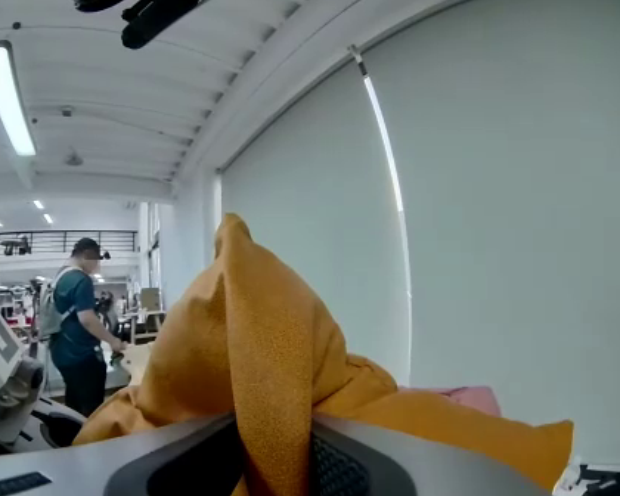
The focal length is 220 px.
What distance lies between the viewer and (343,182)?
1.274m

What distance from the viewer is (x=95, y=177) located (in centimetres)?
201.5

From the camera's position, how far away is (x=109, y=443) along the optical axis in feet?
0.126

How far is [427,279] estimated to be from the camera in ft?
3.023

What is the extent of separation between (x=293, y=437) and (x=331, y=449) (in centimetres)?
1.7

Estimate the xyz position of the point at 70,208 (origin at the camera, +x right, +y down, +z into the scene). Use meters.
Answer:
(-5.529, -1.298, 3.593)

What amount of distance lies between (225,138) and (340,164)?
1.265 metres

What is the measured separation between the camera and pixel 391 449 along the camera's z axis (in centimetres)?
5.7

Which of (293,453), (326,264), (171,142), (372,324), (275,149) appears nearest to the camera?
(293,453)

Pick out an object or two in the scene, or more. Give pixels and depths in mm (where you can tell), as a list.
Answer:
- person (81, 335)
- pillow (264, 408): 72 mm

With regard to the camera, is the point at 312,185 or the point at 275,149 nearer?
the point at 312,185

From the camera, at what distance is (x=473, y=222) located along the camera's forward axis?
82.4cm

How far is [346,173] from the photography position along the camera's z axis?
1266 mm

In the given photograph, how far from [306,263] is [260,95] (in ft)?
4.273

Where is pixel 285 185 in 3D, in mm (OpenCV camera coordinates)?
(-163, -445, 1590)

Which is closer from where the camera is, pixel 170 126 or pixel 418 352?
pixel 418 352

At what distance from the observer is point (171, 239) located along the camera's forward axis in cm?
279.6

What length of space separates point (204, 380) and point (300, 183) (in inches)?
58.76
